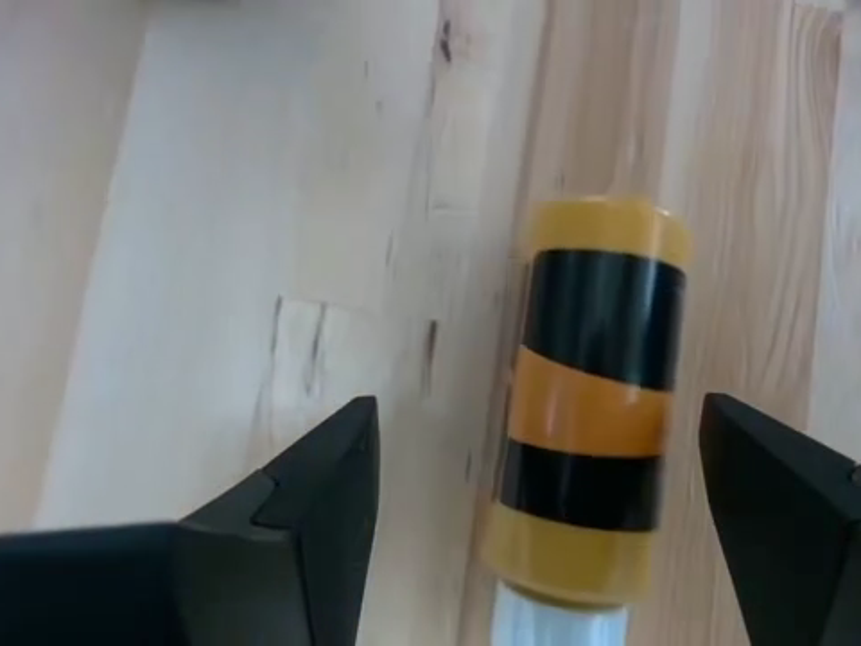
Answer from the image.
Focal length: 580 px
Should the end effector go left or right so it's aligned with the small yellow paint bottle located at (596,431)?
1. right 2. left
1
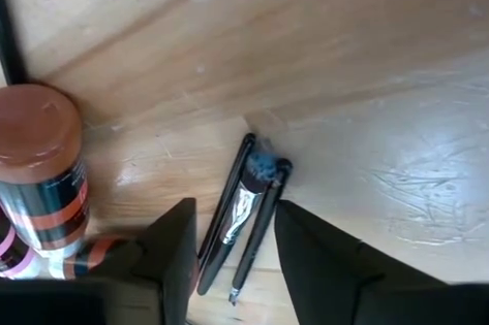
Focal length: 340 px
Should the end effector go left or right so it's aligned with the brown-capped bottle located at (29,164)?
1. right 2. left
2
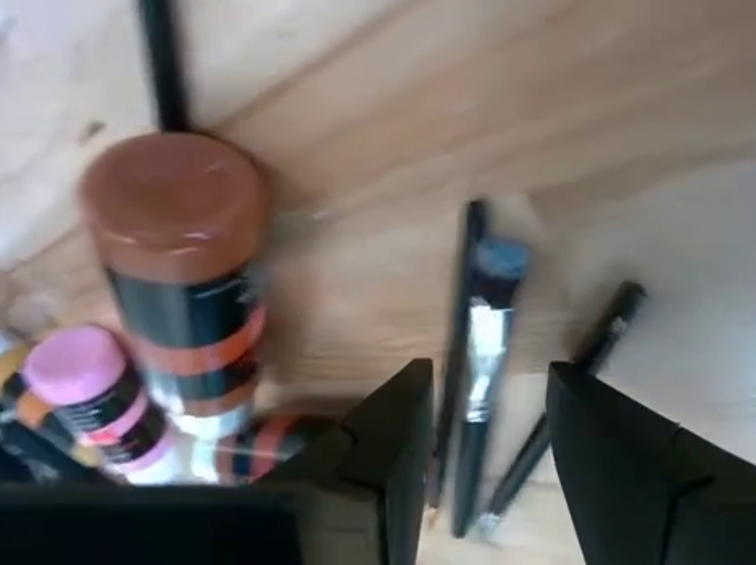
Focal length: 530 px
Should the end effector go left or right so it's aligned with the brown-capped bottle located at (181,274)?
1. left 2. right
1
